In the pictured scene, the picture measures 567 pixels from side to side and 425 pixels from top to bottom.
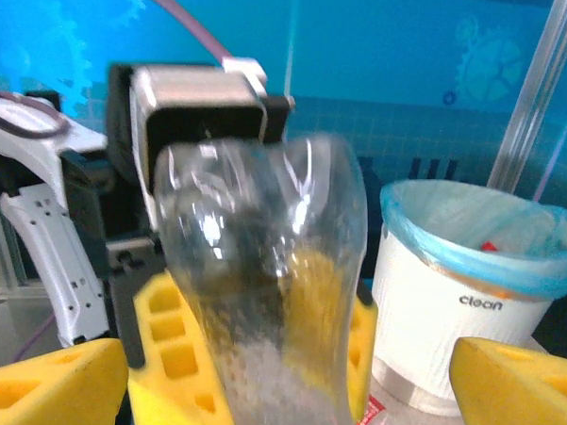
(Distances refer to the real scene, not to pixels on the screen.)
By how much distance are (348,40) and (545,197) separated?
0.50m

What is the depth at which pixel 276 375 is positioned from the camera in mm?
105

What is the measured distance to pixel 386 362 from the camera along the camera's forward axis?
572 mm

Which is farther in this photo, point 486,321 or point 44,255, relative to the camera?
point 486,321

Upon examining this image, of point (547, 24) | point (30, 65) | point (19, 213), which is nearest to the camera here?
point (19, 213)

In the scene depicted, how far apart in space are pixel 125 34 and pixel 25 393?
66.7cm

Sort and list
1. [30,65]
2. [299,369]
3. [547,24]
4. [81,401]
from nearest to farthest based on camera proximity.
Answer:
1. [81,401]
2. [299,369]
3. [30,65]
4. [547,24]

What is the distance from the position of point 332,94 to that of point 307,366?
650 millimetres

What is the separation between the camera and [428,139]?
0.76 metres

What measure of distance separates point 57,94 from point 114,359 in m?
0.44

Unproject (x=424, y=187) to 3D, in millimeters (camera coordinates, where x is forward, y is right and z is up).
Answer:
(635, 241, 44)

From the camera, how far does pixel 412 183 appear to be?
62.2 centimetres

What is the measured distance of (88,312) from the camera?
0.44m

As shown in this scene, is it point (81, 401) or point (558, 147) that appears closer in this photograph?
point (81, 401)

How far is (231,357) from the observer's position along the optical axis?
106 mm

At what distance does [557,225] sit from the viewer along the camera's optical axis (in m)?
0.53

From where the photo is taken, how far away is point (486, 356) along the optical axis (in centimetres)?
7.8

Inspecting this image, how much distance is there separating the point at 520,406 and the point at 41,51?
2.474ft

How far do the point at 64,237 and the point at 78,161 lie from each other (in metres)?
0.22

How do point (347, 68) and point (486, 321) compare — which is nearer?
point (486, 321)

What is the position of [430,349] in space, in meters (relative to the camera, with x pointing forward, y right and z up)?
(0.501, 0.202, -0.188)

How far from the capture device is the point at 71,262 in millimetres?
434

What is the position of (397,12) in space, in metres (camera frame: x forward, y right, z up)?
(0.651, 0.200, 0.351)
